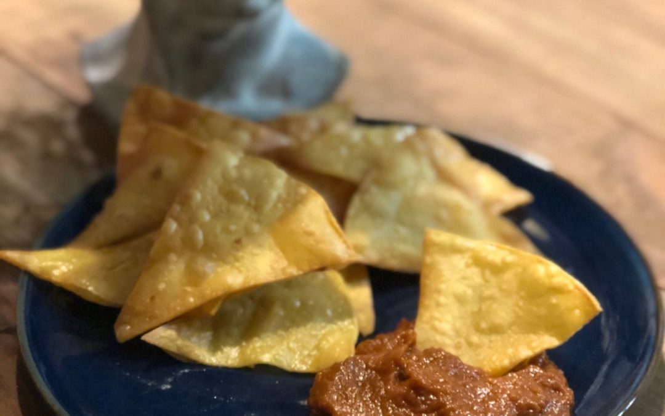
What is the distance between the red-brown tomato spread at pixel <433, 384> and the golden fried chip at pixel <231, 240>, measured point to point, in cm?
Around 8.6 cm
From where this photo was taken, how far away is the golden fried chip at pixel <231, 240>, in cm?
Around 37.6 cm
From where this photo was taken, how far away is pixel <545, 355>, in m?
Around 0.372 m
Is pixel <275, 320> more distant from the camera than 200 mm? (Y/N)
Y
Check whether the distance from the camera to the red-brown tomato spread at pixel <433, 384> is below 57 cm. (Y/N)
Y
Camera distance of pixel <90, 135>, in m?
Around 0.505 m
